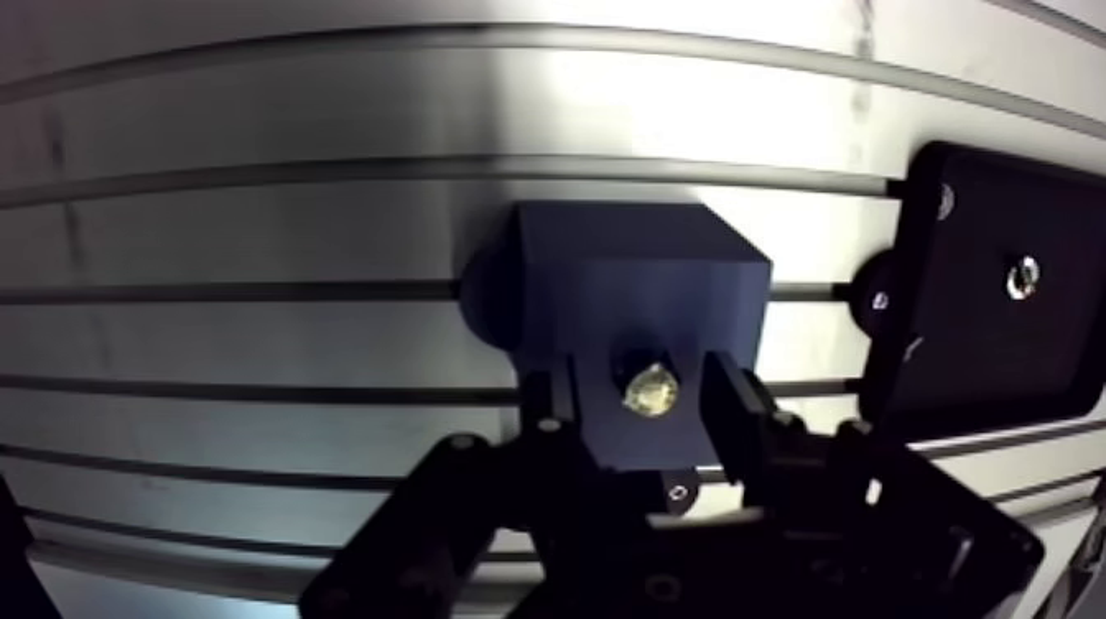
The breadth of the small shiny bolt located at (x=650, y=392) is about 0.015m.
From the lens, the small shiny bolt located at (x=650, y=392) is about 0.182m away.
